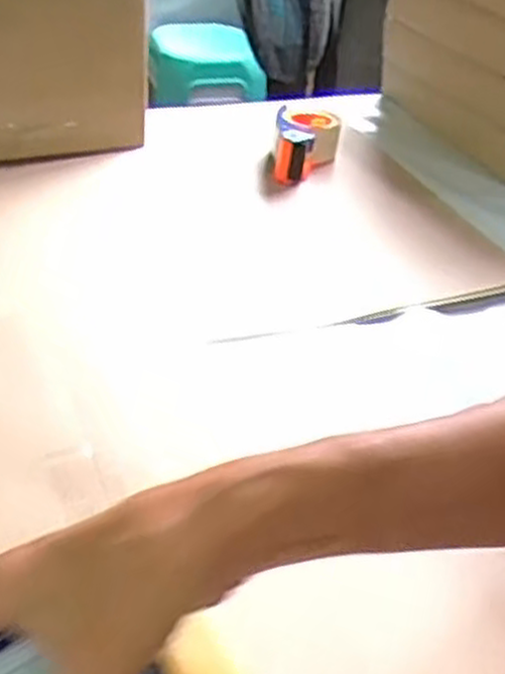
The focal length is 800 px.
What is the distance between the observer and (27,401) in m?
0.610

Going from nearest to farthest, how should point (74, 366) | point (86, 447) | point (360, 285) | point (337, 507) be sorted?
point (337, 507), point (86, 447), point (74, 366), point (360, 285)

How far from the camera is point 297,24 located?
71.17 inches

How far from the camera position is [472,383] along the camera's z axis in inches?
33.60

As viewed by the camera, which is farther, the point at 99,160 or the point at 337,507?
the point at 99,160

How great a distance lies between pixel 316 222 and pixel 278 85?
1.034 m

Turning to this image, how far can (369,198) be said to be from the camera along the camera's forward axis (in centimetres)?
110.5

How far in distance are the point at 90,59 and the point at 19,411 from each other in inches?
27.44

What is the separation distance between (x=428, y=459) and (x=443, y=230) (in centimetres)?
85.6

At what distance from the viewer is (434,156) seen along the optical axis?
1.218 metres

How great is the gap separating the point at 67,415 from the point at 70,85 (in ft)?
2.253

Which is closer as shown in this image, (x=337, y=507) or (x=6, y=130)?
(x=337, y=507)

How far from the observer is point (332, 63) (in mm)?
1945

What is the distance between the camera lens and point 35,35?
3.590 feet

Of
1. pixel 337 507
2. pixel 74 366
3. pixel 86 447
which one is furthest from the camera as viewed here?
pixel 74 366

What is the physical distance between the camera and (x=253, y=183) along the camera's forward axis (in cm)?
113.1

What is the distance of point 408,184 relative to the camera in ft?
3.799

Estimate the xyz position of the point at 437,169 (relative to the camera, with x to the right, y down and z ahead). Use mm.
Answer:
(261, -233, 1191)

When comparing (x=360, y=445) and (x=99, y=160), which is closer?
(x=360, y=445)

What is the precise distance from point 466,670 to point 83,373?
0.391m

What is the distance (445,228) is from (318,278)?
17.9 cm

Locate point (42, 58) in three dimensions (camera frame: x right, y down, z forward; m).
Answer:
(-0.284, -0.371, 1.113)

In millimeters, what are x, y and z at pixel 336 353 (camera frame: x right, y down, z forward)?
(87, 20, 848)
